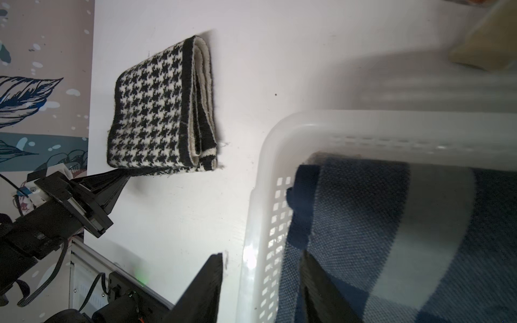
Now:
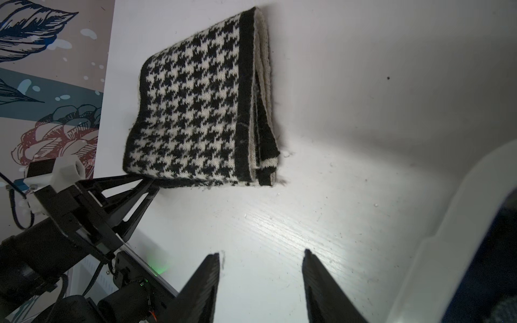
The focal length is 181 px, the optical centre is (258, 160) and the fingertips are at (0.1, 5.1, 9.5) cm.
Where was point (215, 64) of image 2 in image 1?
[167, 78]
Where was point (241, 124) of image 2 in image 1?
[182, 123]
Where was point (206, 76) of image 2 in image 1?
[161, 87]
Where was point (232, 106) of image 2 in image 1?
[178, 109]
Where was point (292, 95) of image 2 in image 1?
[225, 99]
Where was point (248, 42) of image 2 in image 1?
[187, 62]
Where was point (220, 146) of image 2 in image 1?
[169, 139]
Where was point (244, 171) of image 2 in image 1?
[185, 157]
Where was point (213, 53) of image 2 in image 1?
[166, 69]
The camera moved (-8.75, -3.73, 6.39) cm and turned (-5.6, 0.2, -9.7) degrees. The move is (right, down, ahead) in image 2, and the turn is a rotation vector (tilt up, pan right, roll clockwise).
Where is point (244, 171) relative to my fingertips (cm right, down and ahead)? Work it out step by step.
In image 1: (185, 157)
Lens distortion: small
Corrected for the turn = (185, 157) rotated by (5.6, -0.2, 9.7) degrees = (187, 127)
Parallax in x = 187 - 244 = -57 px
Pixels from centre = 187 - 258 = -71 px
Depth = (focal length · move right - pixels from centre · move ahead) / parallax = (181 · (-8.75) - (-71) · 6.39) / (-57) = (-1583.75 - (-453.69)) / (-57) = -1130.06 / (-57) = 19.8 cm
Right of the camera = (x - centre x) · depth / focal length = (244 - 258) · 19.8 / 181 = -1.5 cm
Down from the camera = (y - centre y) · depth / focal length = (171 - 160) · 19.8 / 181 = 1.2 cm
Offset = (right, down, depth) - fingertips = (-1.5, 1.2, 19.8) - (0.1, 5.1, 9.5) = (-1.6, -3.9, 10.3) cm
Would the fingertips close on that exact spot? no
